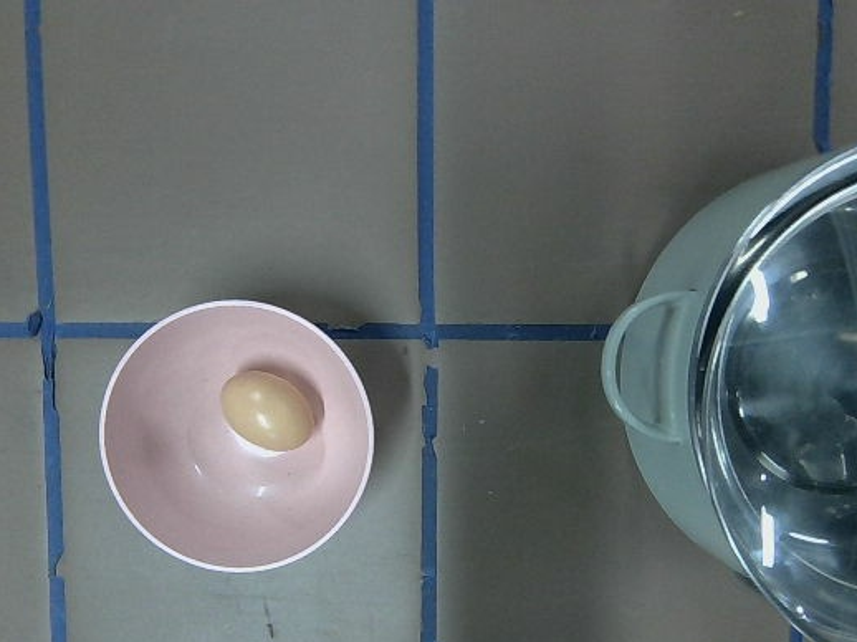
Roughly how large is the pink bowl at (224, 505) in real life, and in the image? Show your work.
Physical size ≈ 14.7 cm
Edge pixels: (100, 436), (373, 436)
Apparent size = 373 − 100 = 273 px
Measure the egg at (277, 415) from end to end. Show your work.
Physical size ≈ 5.8 cm
Edge pixels: (222, 388), (311, 432)
Apparent size = √((311 − 222)² + (432 − 388)²) = 99 px
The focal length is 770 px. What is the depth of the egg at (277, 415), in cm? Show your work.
Distance = focal length × physical size ÷ apparent size = 770 × 5.8 ÷ 99 = 45.1 cm
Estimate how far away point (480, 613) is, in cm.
49.6
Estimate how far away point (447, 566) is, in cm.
49.4
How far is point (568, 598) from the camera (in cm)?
49.5
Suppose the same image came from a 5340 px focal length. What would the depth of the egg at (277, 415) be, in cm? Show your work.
Distance = focal length × physical size ÷ apparent size = 5340 × 5.8 ÷ 99 = 312.8 cm
